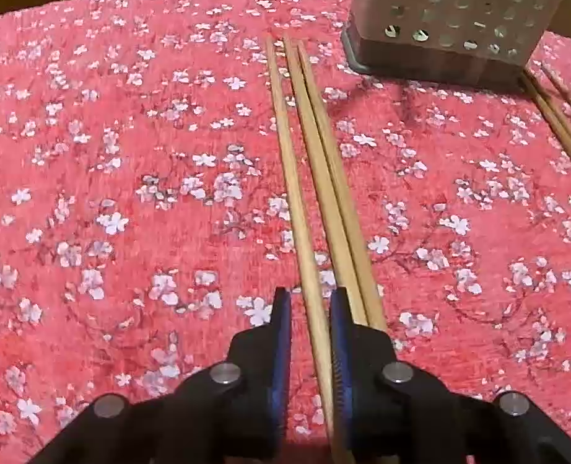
Need to know if the surface at (560, 37) is further from the camera than the surface at (265, 40). True or false?
Answer:
true
Determine whether the surface at (416, 12) is positioned at a distance of less than 80 mm from the camera. True or false?
Answer:
false
Which lies at a shorter distance from the camera: the surface at (291, 407) or the surface at (4, 43)?
Answer:
the surface at (291, 407)
From where this photo was taken, how far away is the surface at (552, 226)? No need to be exact.
Answer:
roughly 160 mm
Estimate how far from the lens the surface at (313, 342) is. No need to be exact.
Answer:
roughly 125 mm
